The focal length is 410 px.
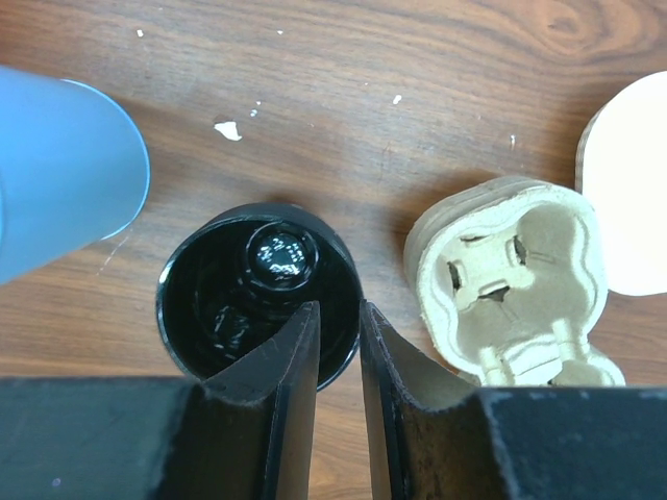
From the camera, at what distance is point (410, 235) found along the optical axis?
9.89 inches

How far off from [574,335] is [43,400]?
0.902 ft

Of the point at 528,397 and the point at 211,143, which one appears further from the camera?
the point at 211,143

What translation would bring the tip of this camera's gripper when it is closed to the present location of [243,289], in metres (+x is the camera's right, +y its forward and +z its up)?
(-0.052, 0.072, 0.000)

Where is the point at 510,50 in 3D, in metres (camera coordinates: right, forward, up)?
(0.111, 0.267, 0.136)

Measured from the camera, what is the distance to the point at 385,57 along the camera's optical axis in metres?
0.264

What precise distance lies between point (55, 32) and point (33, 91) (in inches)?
3.66

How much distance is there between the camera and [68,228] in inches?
7.74

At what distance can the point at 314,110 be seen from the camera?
0.271 metres

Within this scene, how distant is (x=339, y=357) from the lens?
6.87 inches

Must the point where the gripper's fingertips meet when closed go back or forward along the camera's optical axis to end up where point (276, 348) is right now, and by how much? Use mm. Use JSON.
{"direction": "back", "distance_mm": 53}

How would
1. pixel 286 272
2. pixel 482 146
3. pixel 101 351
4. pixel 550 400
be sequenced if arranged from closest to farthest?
pixel 550 400
pixel 286 272
pixel 482 146
pixel 101 351

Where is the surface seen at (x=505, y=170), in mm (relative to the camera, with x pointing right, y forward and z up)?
(116, 289, 61)

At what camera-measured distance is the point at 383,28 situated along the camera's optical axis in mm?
259

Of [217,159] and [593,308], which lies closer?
[593,308]

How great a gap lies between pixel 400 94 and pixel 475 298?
0.478 feet

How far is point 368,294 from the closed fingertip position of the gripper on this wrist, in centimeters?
16.3

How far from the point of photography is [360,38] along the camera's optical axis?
10.24 inches

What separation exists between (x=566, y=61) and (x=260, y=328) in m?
0.262

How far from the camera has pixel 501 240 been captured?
0.867 feet

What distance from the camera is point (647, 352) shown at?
1.107 feet

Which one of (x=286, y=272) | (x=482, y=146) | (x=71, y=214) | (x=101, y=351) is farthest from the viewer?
(x=101, y=351)

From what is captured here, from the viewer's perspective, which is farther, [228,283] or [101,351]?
[101,351]

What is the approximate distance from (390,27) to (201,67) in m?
0.123

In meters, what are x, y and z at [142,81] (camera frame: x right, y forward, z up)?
(-0.128, 0.260, 0.112)

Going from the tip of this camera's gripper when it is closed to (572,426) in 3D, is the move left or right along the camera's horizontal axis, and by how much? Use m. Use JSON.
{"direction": "right", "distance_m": 0.019}
